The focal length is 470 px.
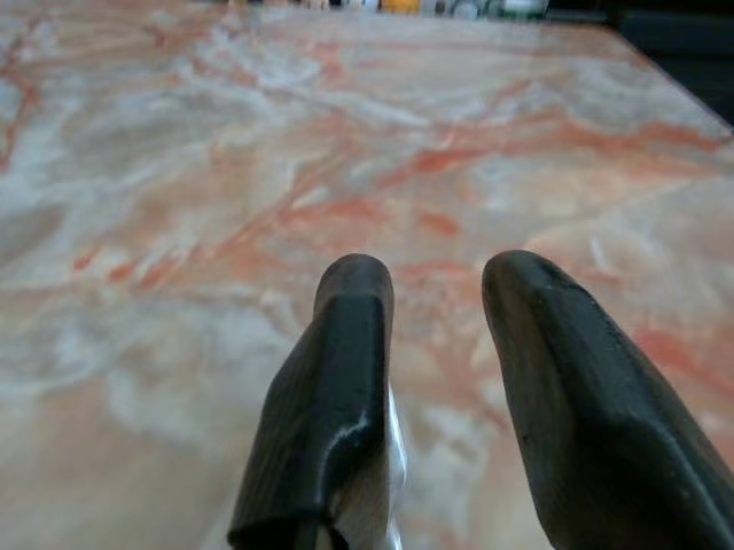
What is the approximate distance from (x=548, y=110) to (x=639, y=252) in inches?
8.20

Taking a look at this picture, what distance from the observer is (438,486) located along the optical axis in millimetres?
159

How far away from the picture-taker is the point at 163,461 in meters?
0.161

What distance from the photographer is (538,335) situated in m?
0.072

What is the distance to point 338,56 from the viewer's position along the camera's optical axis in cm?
50.6

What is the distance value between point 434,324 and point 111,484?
0.140 meters

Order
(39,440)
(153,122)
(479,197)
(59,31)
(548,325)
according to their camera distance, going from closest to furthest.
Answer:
(548,325), (39,440), (479,197), (153,122), (59,31)

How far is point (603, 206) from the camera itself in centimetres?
29.8

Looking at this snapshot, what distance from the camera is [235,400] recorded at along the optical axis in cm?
18.1

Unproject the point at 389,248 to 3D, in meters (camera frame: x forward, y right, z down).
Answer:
(0.256, 0.011, -0.014)

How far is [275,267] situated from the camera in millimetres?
240

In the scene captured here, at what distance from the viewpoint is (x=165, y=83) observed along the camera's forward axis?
42.3 cm

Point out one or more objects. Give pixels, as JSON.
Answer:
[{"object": "silvery strip", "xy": [396, 463]}]

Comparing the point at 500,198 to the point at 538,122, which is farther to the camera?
the point at 538,122

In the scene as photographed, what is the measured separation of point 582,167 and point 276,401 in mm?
334

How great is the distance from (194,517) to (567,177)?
0.303 meters

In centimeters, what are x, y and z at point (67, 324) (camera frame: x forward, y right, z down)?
(20.5, -13.5, 2.3)

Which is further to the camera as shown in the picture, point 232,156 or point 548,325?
point 232,156
